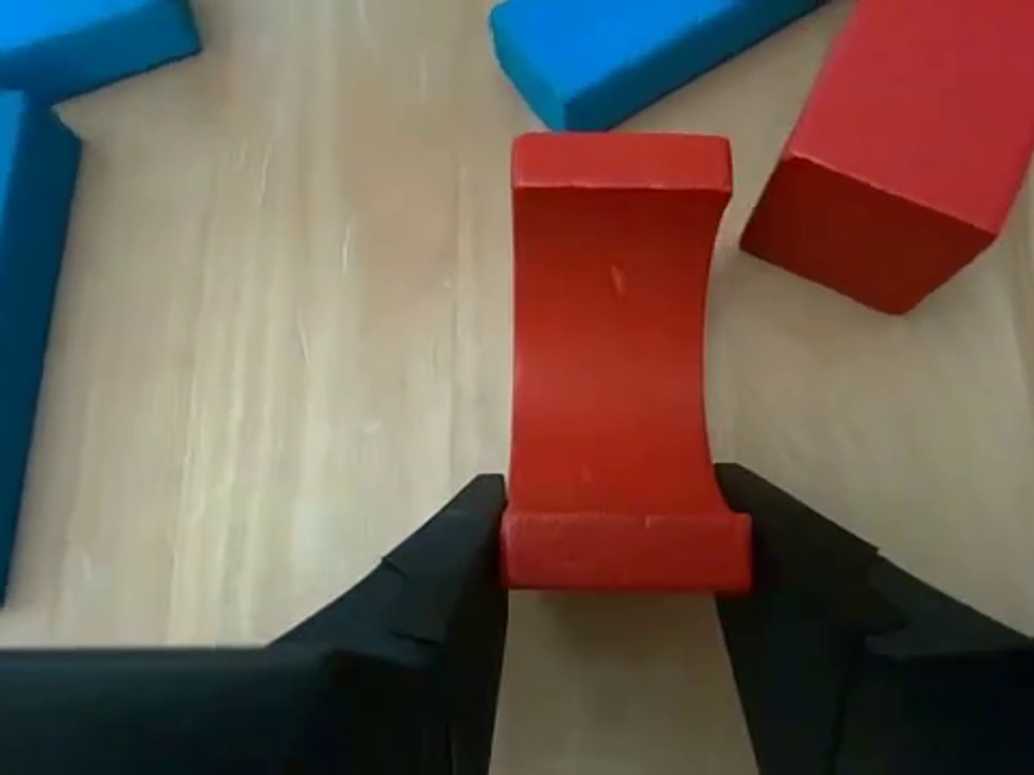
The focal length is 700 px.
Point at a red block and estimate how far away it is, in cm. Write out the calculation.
Position in the image: (897, 181)
Edge pixels: (819, 78), (1023, 175)
Size in pixels = √((1023 - 819)² + (175 - 78)²) = 226 px
Actual size ≈ 2.8 cm
Depth = focal length · actual size / size in pixels = 700 · 2.8 / 226 = 8.7 cm
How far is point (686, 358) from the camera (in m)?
0.097
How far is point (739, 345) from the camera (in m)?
0.113
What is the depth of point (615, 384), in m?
0.097
